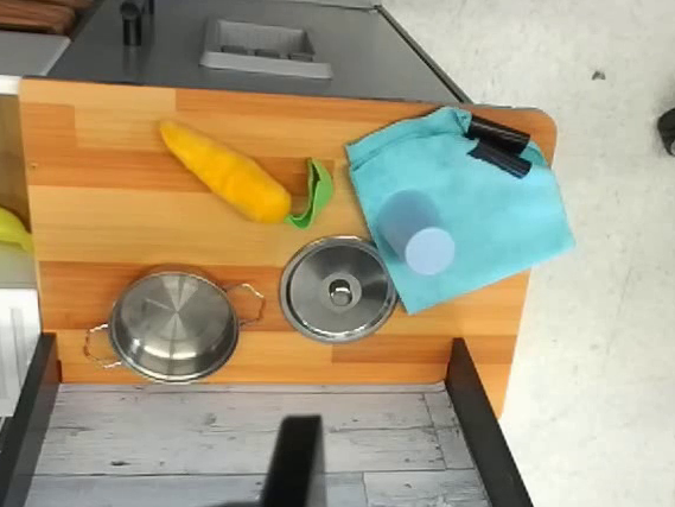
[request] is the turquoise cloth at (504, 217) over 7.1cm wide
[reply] Yes
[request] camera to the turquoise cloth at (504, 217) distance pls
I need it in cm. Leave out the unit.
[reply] 65.2
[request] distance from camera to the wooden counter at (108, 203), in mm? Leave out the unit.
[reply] 647
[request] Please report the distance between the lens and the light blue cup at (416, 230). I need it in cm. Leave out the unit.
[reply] 61.5
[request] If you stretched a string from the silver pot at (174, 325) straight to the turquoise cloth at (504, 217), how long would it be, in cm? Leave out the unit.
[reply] 27.6
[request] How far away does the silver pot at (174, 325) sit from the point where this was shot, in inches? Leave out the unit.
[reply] 27.6
